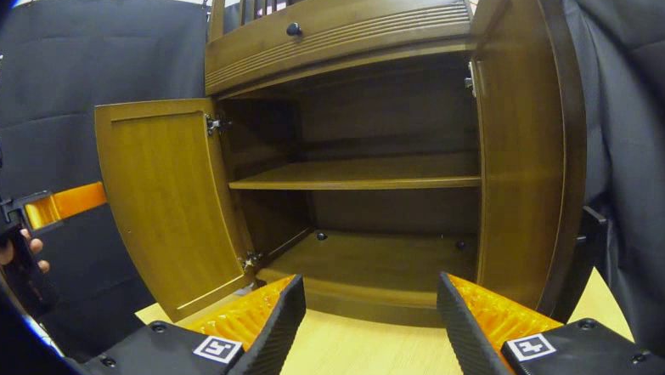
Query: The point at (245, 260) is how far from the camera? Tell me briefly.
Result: 673 mm or so.
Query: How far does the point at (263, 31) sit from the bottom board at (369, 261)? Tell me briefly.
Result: I get 655 mm.
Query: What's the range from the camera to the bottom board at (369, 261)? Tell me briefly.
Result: 689 mm or so.
